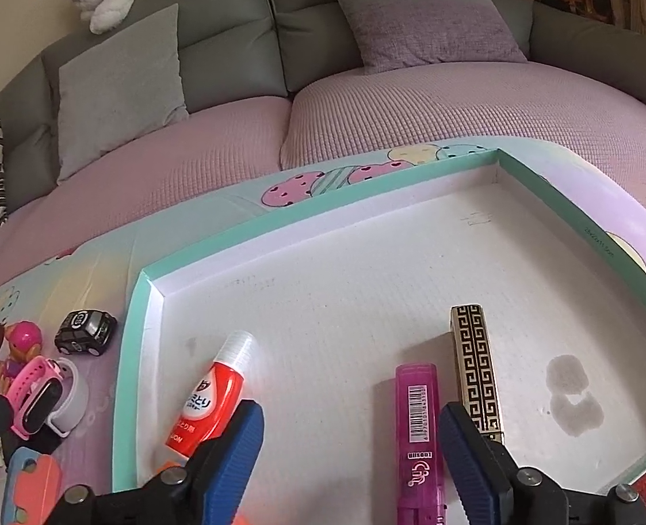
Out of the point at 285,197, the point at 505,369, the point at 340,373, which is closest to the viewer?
the point at 505,369

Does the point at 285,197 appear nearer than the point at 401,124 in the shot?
Yes

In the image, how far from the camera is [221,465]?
0.246 feet

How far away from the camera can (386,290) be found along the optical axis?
0.203m

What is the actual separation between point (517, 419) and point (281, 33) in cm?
99.7

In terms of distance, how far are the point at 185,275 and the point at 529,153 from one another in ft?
1.103

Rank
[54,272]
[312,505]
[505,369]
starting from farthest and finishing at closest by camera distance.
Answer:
1. [54,272]
2. [505,369]
3. [312,505]

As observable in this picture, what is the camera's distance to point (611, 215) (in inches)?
8.27

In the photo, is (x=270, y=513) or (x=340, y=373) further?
(x=340, y=373)

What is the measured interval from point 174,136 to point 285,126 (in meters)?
0.225

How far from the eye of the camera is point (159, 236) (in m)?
0.332

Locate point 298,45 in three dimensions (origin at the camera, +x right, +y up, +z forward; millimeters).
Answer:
(-71, 569, 796)

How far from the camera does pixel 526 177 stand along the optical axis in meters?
0.221

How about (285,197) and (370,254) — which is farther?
(285,197)

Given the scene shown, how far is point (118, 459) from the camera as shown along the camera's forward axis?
134 mm

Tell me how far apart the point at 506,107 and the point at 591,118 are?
154mm

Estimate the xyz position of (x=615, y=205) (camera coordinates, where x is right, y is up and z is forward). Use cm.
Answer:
(24.2, 5.9, 22.1)

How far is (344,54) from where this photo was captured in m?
0.770

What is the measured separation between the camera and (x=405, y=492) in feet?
0.369

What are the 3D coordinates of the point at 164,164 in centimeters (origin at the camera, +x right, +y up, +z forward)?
(-25.7, 16.6, 52.4)

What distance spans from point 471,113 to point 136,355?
0.468m

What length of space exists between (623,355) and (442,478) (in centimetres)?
11.8

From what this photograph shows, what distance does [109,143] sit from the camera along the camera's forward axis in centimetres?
71.6
